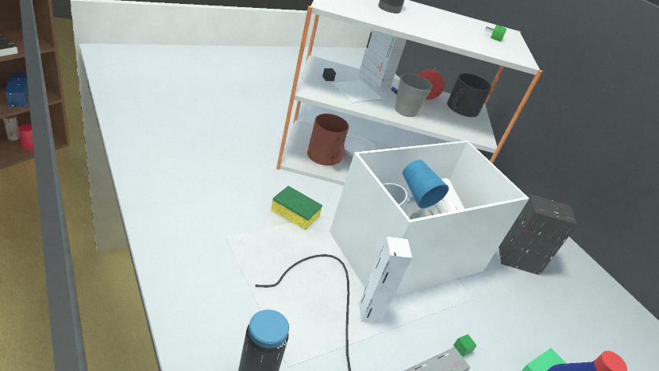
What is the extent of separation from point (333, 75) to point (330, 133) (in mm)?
140

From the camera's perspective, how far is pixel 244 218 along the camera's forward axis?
3.473 ft

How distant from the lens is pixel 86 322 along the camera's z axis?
5.850 feet

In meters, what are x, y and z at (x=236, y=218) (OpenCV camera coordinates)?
(-0.202, 0.070, 1.052)

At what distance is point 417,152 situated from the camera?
103.0 cm

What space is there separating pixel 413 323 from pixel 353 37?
129.1 centimetres

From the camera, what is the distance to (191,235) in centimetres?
98.6

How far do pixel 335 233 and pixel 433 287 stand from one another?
0.24 meters

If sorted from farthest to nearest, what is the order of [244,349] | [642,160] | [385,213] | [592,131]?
[592,131], [642,160], [385,213], [244,349]

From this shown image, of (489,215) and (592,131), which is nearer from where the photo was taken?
(489,215)

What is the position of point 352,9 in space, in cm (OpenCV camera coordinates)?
(4.7, -36.8, 101.9)

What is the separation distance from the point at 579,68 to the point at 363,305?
805mm

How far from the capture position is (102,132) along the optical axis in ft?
3.86

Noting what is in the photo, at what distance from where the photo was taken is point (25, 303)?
70.42 inches

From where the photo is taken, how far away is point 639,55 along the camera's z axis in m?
1.07

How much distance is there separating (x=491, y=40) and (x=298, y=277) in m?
0.66

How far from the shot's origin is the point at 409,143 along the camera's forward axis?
146.1 cm

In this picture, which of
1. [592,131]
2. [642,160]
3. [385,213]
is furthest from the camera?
[592,131]

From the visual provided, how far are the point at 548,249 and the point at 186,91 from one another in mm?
1040

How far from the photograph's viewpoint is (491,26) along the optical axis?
3.782 ft

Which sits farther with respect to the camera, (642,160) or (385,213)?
(642,160)

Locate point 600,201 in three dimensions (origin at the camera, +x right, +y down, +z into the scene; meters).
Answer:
(0.667, 0.039, 1.188)
